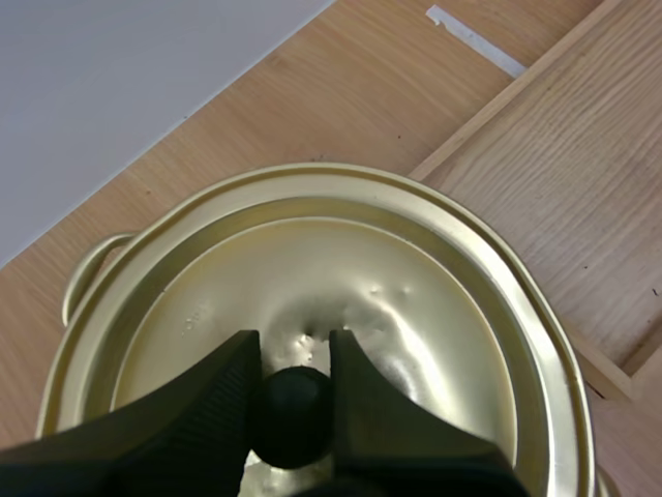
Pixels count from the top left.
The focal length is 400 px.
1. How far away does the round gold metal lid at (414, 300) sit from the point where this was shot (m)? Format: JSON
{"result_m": 0.142}
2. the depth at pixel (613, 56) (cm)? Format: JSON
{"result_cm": 26.3}
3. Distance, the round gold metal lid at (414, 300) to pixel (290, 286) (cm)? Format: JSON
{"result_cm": 4.5}
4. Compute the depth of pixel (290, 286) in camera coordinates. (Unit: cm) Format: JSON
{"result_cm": 14.6}
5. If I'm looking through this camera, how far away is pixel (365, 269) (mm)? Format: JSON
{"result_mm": 145}
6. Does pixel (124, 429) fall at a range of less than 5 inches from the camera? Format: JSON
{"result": true}
